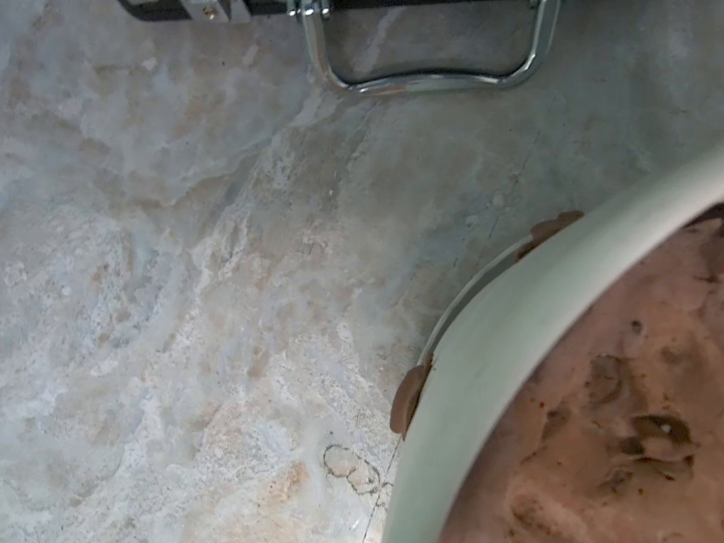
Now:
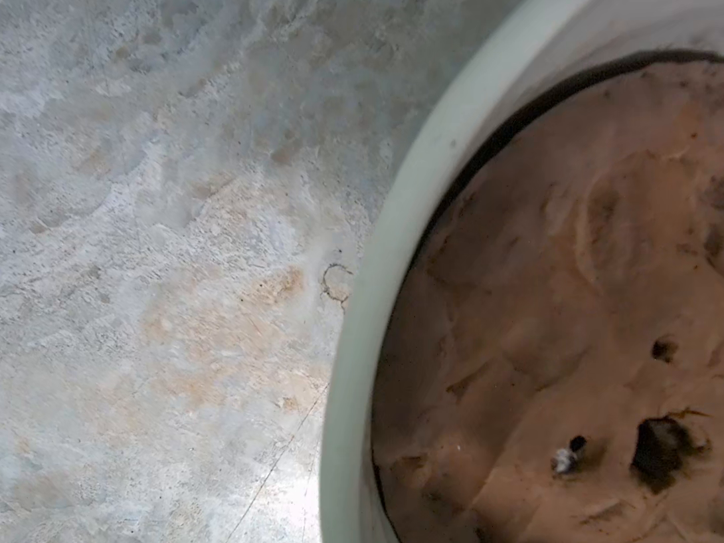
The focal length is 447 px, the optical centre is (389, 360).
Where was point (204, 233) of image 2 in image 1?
[210, 459]
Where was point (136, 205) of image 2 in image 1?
[148, 455]
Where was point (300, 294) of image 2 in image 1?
[308, 483]
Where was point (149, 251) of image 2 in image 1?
[169, 490]
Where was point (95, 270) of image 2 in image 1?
[130, 521]
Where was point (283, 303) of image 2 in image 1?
[295, 496]
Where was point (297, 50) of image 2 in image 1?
[242, 279]
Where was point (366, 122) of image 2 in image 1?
[319, 315]
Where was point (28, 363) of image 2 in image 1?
out of view
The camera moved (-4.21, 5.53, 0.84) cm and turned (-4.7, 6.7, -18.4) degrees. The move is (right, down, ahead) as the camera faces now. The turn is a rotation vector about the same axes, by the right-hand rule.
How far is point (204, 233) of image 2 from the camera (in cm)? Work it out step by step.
In image 1: (210, 459)
Lens distortion: small, but non-square pixels can throw off triangulation
Estimated depth ≈ 23.5 cm
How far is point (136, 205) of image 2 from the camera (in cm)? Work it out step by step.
In image 1: (148, 455)
Lens distortion: small, but non-square pixels can throw off triangulation
Estimated depth ≈ 23.2 cm
